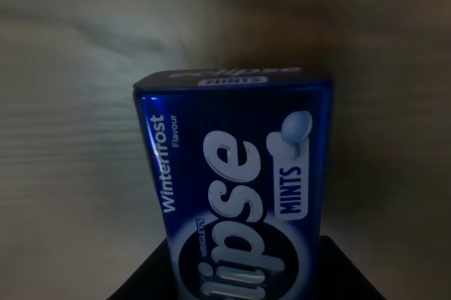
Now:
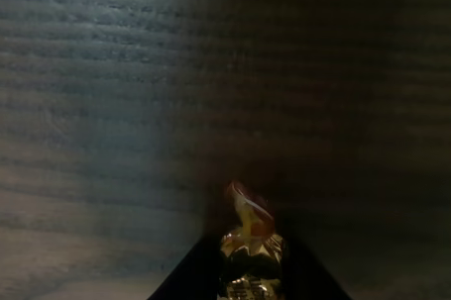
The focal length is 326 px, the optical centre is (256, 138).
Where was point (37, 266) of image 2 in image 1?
out of view
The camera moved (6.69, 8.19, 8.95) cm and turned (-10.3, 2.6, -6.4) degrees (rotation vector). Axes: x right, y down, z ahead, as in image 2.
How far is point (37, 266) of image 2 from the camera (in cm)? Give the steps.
In image 1: out of view, so can't triangulate
Depth ≈ 9.8 cm
